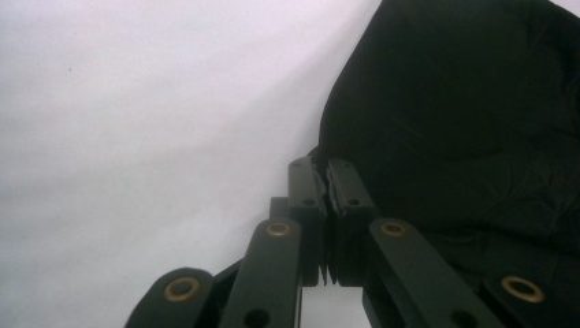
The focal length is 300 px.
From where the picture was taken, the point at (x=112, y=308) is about 4.4 inches away.
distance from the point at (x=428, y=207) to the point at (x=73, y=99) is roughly 7.0 inches
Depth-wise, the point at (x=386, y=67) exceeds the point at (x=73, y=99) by 1.9 inches.
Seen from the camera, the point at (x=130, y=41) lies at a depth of 5.5 inches.
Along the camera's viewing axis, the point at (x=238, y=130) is 5.6 inches out.
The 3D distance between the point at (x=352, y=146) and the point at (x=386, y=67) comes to 2.3 inches.
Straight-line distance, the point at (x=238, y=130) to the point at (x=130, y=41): 2.6 inches.
